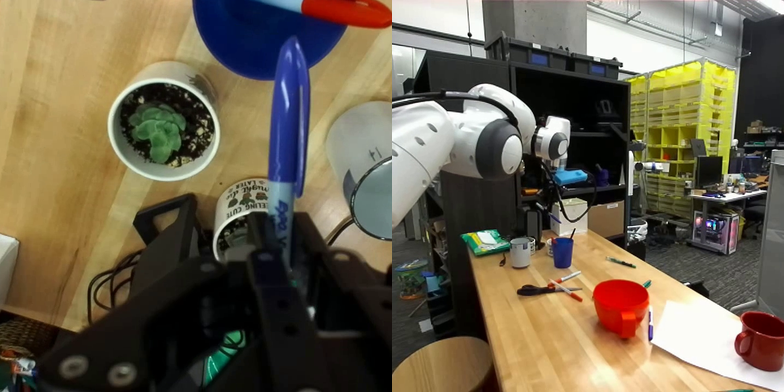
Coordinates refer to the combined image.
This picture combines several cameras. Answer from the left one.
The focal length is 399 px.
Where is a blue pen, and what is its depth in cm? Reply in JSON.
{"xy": [288, 123], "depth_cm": 14.4}
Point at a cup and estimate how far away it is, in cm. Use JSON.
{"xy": [243, 48], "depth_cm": 22.9}
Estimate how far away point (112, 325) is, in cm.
9.4
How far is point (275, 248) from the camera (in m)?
0.135
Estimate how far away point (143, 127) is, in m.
0.287
